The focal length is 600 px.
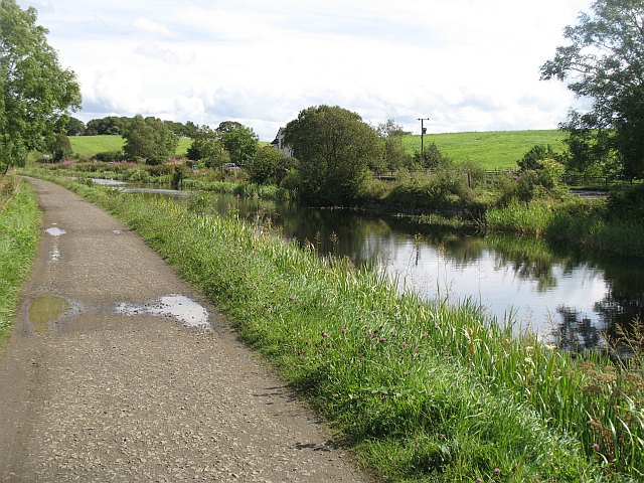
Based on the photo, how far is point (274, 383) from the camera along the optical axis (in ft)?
20.3

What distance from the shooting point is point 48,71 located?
28266 millimetres

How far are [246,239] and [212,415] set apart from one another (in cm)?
1036

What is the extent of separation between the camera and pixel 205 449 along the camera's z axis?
4.73 m

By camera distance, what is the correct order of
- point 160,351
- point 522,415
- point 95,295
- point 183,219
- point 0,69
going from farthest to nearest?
point 0,69 > point 183,219 > point 95,295 > point 160,351 > point 522,415

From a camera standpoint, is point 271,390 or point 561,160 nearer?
point 271,390

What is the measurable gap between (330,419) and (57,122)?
31.5 m

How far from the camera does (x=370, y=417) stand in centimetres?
512

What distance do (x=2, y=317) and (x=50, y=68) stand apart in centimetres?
2428

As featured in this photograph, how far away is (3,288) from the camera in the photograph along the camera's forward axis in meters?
9.95

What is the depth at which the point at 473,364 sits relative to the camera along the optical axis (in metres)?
6.46

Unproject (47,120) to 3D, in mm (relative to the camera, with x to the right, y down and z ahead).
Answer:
(-14037, -6207, 30688)

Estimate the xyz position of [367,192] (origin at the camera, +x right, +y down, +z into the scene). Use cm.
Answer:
(347, -370, 4547)

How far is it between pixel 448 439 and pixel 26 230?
15725 mm

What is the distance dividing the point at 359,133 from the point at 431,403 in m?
44.5

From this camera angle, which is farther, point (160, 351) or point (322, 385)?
point (160, 351)

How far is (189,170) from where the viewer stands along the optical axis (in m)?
75.6

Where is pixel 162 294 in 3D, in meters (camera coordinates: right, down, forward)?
(-2.79, 0.92, 10.49)

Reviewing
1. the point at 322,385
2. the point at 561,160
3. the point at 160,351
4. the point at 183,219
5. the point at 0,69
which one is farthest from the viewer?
the point at 561,160

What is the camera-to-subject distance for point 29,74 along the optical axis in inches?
993

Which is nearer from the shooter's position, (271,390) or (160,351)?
(271,390)

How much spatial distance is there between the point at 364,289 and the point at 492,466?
6744 millimetres

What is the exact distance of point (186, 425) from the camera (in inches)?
203
